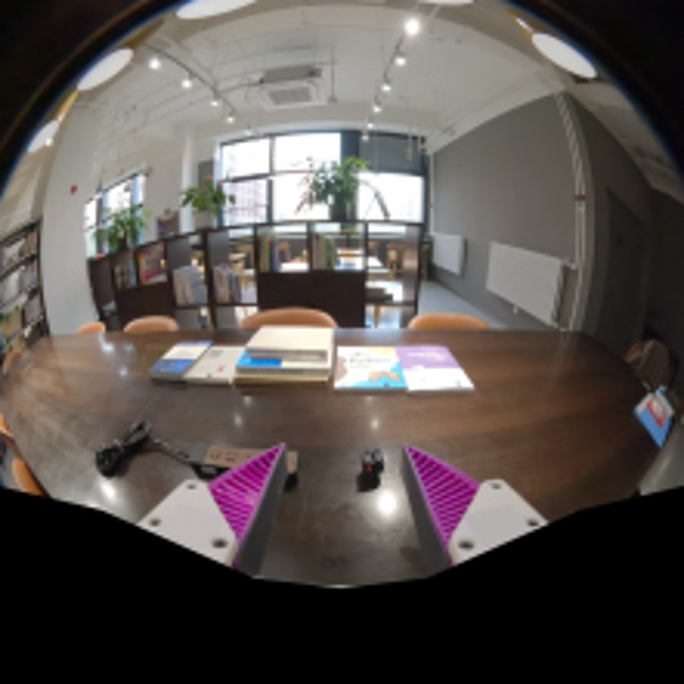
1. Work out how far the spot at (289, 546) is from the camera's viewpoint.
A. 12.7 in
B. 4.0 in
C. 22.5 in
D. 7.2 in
A. 12.7 in
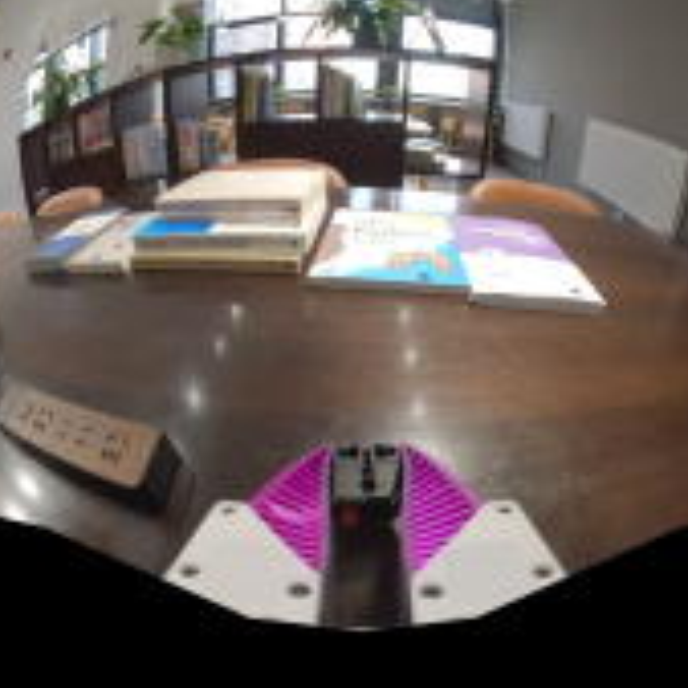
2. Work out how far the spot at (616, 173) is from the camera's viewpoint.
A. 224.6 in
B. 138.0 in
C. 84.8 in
C. 84.8 in
